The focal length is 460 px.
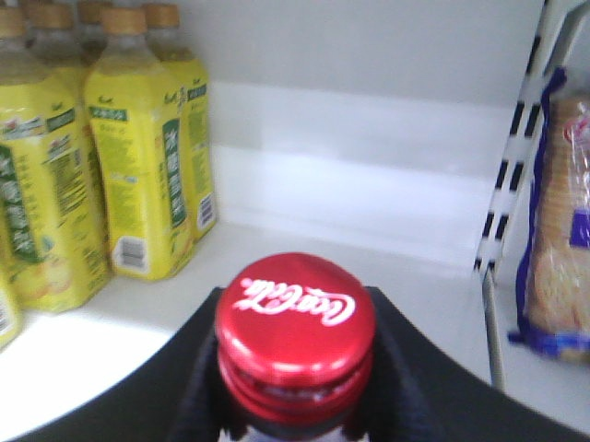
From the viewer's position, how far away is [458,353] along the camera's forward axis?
33.1 cm

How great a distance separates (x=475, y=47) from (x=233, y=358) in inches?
13.75

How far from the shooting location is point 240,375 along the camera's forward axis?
7.4cm

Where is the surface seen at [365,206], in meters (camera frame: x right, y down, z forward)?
(0.070, 0.000, 0.443)

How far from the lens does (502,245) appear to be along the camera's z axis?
413mm

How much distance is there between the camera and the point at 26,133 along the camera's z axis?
0.954ft

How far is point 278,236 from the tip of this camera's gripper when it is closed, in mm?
356

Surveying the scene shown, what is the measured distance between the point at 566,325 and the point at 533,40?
20.6cm

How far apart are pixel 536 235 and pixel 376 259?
0.153 m

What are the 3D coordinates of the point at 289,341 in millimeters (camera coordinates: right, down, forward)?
(-1, 22, 74)

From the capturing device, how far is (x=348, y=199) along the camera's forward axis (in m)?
0.445

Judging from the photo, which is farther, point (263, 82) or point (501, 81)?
point (263, 82)

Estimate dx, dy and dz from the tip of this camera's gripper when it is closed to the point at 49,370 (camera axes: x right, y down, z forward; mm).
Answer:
(-163, 79, 185)

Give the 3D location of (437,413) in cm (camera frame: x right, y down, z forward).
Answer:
(2.0, 2.9, 6.4)

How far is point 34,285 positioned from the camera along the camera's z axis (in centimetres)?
33.7

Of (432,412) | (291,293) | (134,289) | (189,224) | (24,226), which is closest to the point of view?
(432,412)

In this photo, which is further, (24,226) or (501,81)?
(501,81)

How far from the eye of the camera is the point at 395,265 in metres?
0.434

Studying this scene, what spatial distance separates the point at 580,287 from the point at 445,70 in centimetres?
18.8

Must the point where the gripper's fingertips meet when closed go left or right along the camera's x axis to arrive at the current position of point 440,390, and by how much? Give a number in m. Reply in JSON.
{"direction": "right", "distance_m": 0.022}

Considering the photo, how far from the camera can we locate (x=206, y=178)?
456 millimetres

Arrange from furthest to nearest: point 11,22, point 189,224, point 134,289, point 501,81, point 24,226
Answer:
point 189,224 → point 134,289 → point 501,81 → point 24,226 → point 11,22

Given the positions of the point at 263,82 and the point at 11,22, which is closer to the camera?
the point at 11,22

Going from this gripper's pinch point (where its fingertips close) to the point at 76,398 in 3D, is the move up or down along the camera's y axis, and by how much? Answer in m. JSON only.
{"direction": "down", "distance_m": 0.089}

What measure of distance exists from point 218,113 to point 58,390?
27.1 centimetres

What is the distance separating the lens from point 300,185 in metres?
0.455

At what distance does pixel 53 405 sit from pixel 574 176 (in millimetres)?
358
